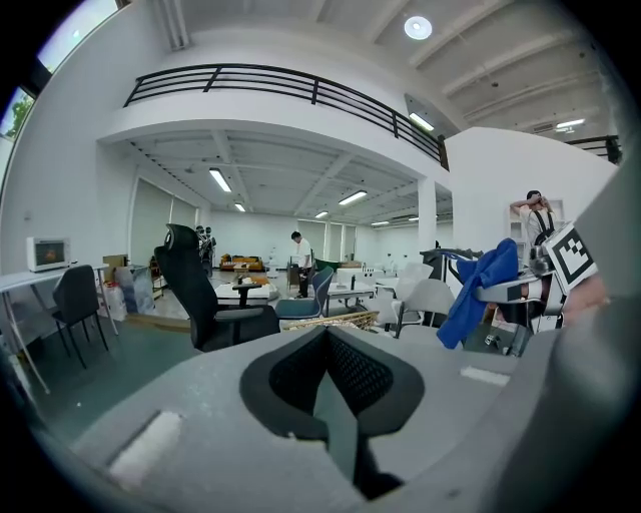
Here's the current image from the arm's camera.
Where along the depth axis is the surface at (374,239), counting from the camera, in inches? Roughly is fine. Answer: 232 in
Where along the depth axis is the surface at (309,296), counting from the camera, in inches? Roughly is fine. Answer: 140 in
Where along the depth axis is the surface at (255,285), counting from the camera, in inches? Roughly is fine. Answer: 47 in
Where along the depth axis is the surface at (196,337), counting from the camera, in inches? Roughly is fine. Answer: 24 in
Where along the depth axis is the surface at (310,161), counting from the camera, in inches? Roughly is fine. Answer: 101 in
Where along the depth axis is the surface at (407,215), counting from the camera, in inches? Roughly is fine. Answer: 199 in
